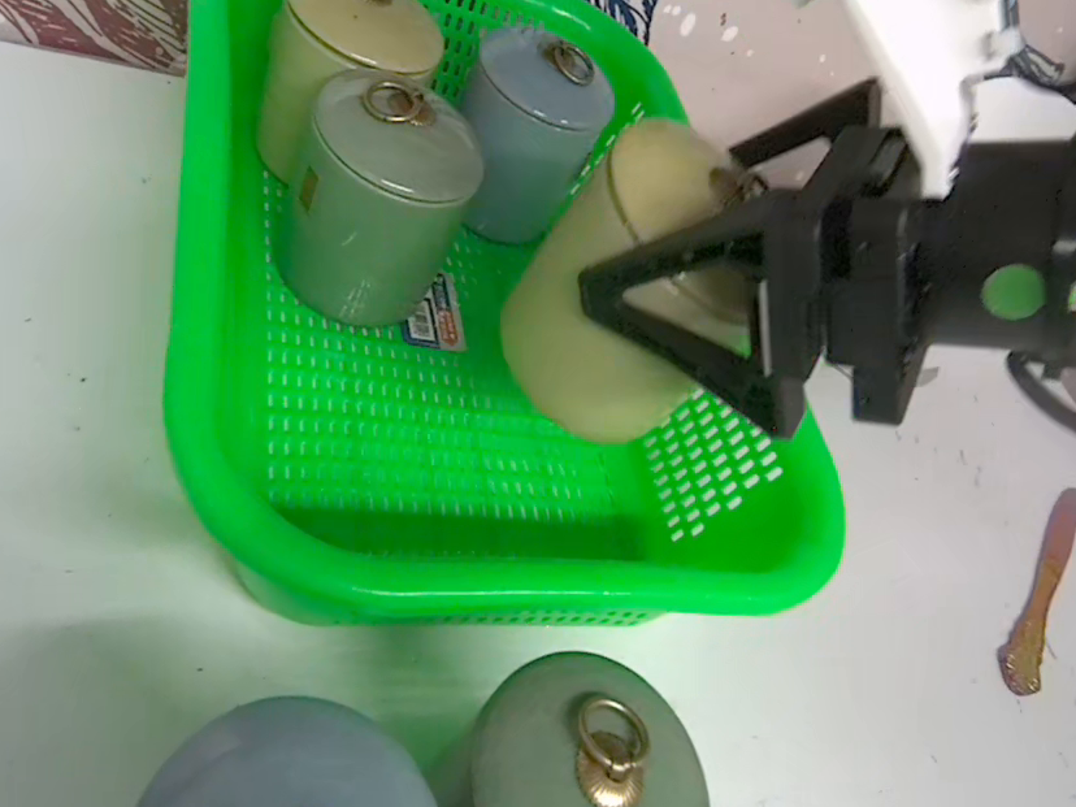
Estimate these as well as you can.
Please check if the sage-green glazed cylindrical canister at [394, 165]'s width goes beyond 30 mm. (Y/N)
Y
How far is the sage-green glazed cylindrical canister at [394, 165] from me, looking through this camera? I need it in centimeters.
37.2 cm
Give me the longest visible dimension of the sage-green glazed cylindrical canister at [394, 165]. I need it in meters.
0.108 m
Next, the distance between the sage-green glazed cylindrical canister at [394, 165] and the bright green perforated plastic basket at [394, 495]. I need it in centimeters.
13.3 cm
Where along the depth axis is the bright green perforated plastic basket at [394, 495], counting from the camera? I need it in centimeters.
38.7 cm
